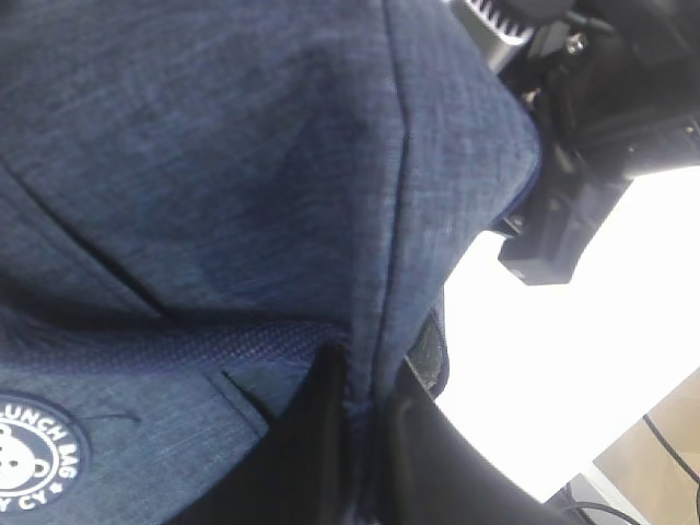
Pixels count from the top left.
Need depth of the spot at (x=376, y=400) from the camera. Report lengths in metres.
0.094
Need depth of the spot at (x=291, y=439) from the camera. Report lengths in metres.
0.081
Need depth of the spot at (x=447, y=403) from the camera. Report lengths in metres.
0.353
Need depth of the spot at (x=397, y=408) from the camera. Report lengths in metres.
0.090
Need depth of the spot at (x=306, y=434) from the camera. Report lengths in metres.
0.082
